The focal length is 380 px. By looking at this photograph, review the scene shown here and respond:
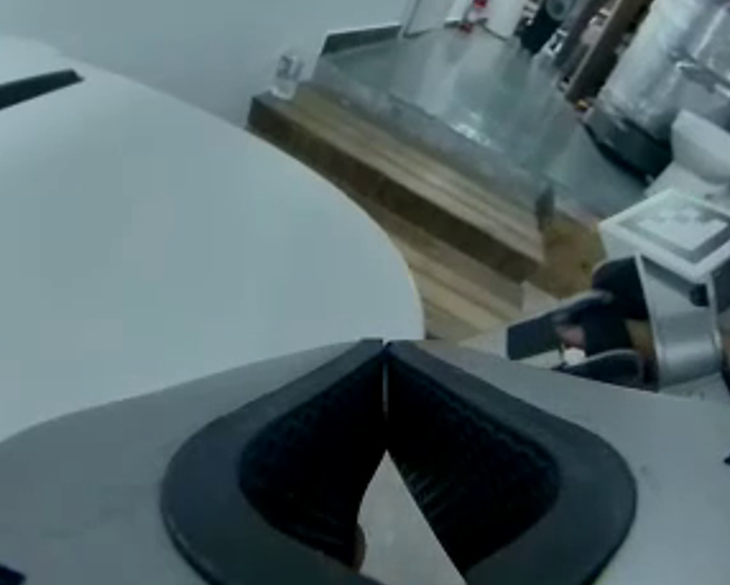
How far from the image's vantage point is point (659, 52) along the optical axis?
1.475 m

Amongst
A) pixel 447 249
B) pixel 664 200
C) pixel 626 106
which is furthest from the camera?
pixel 626 106

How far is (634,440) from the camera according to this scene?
65 millimetres

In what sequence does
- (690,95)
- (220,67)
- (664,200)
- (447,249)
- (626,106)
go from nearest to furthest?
1. (664,200)
2. (220,67)
3. (447,249)
4. (690,95)
5. (626,106)

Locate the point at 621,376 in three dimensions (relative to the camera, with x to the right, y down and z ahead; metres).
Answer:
(0.113, 0.044, 0.162)

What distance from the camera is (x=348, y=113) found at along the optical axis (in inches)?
50.47

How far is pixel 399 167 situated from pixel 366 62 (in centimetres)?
67.0

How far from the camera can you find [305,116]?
45.66 inches

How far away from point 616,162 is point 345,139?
1.623 m

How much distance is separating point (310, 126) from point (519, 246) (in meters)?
0.754

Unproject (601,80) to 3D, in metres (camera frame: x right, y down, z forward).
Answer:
(1.970, -1.604, 2.502)

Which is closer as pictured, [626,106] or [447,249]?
[447,249]

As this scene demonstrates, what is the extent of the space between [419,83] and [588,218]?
94.2cm

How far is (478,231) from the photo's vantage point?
3.658 ft

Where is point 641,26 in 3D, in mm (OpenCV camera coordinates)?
(1779, -1521, 1684)

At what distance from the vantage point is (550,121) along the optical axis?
6.371 feet

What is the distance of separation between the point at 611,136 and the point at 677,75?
0.499 m

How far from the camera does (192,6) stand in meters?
0.649

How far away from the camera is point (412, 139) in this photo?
132.1cm

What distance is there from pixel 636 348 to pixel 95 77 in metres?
0.594

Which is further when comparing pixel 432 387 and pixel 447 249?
pixel 447 249

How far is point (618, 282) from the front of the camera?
169mm
